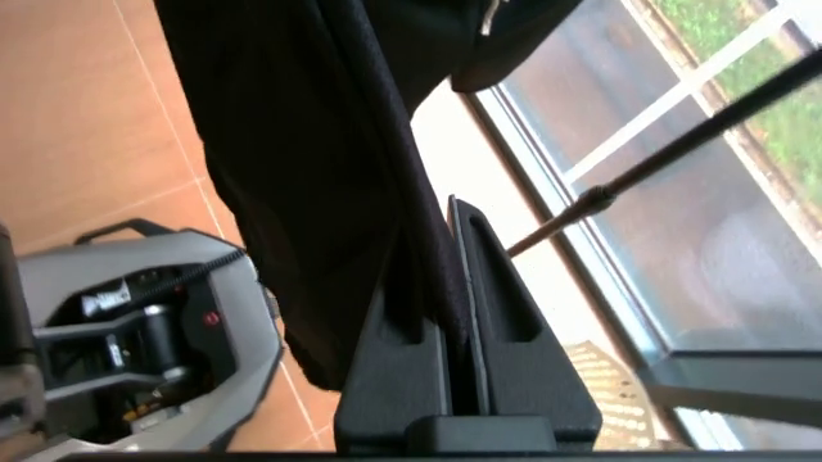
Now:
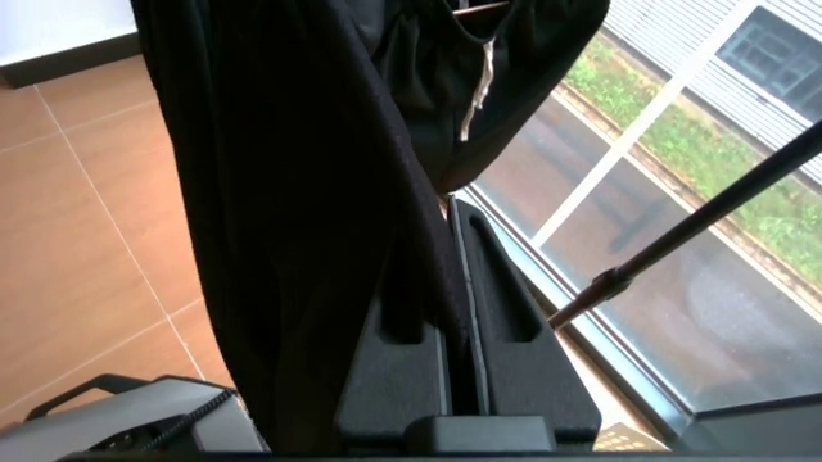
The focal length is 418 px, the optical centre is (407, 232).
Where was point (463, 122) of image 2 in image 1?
[486, 13]
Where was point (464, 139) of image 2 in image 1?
[485, 33]
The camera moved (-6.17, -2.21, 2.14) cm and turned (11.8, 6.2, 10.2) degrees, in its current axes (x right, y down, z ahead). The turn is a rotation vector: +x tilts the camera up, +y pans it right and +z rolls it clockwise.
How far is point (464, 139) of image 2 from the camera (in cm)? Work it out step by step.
Same point in image 1: (485, 33)
Lens distortion: small
With the camera's turn undone = (485, 33) rotated by (-11.8, -6.2, -10.2) degrees = (409, 126)
Disparity in x = 409 - 464 = -55 px
Pixels from centre = 409 - 407 = 2 px
Depth = (focal length * move right - pixels from centre * move ahead) / disparity = (418 * (-6.17) - 2 * 2.14) / (-55) = (-2579.06 - 4.28) / (-55) = -2583.34 / (-55) = 47.0 cm
